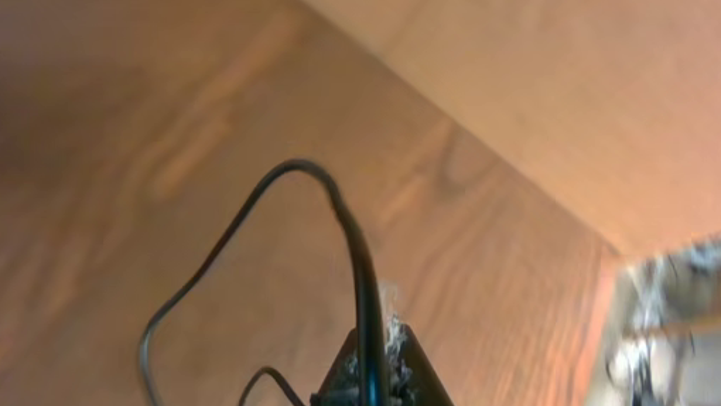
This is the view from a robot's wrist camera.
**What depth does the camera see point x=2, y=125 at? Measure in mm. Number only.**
363

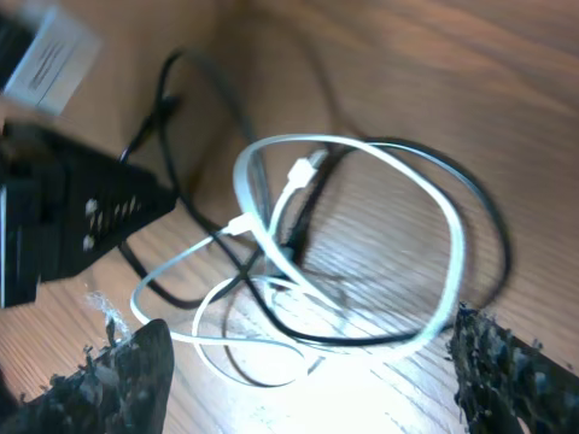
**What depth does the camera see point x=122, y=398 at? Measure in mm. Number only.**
79

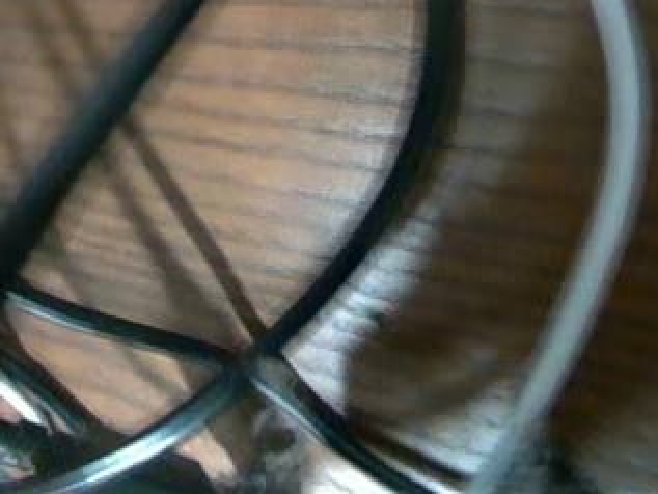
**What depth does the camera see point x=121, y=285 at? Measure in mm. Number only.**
117

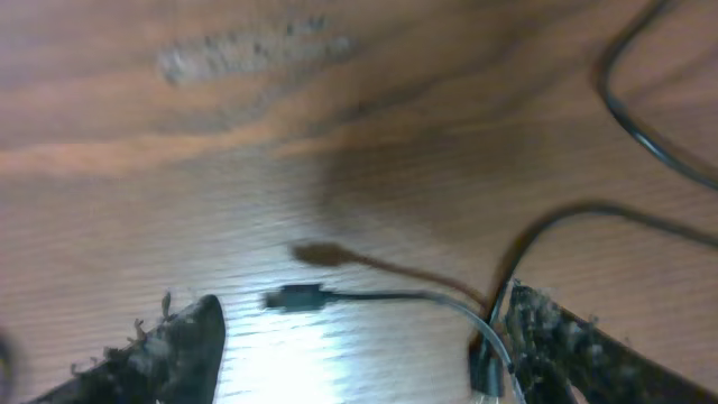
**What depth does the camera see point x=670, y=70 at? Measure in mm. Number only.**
142

